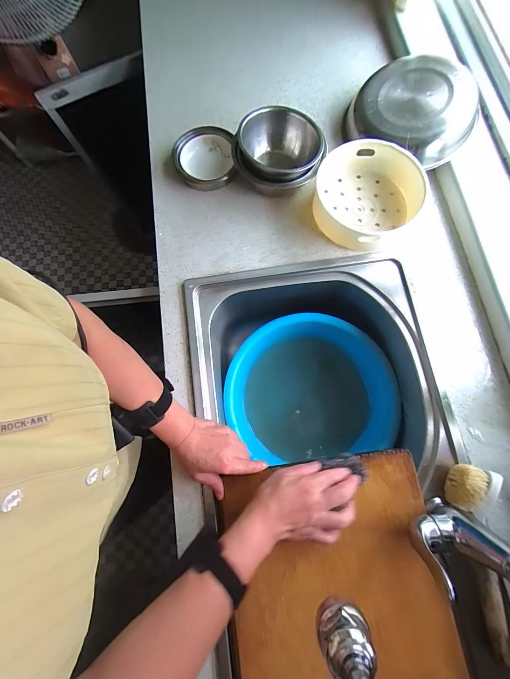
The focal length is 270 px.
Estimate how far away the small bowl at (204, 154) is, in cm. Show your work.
Edge pixels: (204, 126), (204, 191)
Physical size parallel to the image plane ≈ 13.2 cm
Apparent size = 191 - 126 = 65 px
Depth = focal length * physical size / apparent size = 270 * 13.2 / 65 = 54.8 cm
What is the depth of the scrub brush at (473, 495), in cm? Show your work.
Edge pixels: (445, 481), (497, 500)
Physical size parallel to the image plane ≈ 8.1 cm
Apparent size = sqrt((497 - 445)^2 + (500 - 481)^2) = 55 px
Depth = focal length * physical size / apparent size = 270 * 8.1 / 55 = 39.8 cm
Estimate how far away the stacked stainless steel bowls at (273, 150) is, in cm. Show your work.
Edge pixels: (232, 150), (327, 150)
Physical size parallel to the image plane ≈ 18.2 cm
Apparent size = 327 - 232 = 95 px
Depth = focal length * physical size / apparent size = 270 * 18.2 / 95 = 51.7 cm
